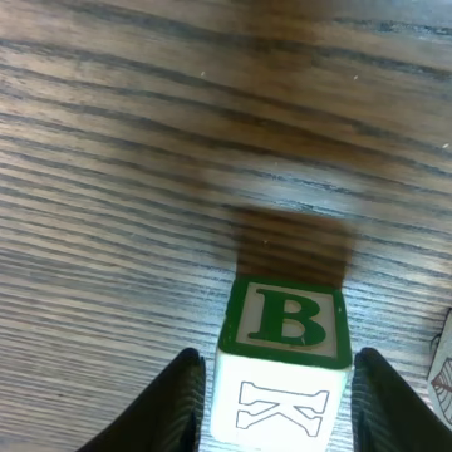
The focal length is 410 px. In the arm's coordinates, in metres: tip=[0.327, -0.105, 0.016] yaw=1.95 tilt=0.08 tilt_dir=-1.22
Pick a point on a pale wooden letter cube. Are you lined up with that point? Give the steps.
Pale wooden letter cube: pixel (284, 355)
Spot straight below the gripper: (268, 371)
Offset right in the image ≈ 0.004 m
Offset up in the image ≈ 0.012 m
Image right, in the arm's axes = (cos(yaw), sin(yaw)) = (cos(1.95), sin(1.95)) = (-0.370, 0.929)
Image up, in the arm's axes = (-sin(yaw), cos(yaw)) = (-0.929, -0.370)
Move = offset right × image right + offset up × image up = 0.004 × (-0.370, 0.929) + 0.012 × (-0.929, -0.370) = (-0.013, -0.001) m
Target = tip + move = (0.327, -0.105) + (-0.013, -0.001) = (0.314, -0.106) m
Distance to move = √((-0.013)² + (-0.001)²) = 0.013 m
Lined up (within 0.02 m)? 0.013 < 0.02, so yes
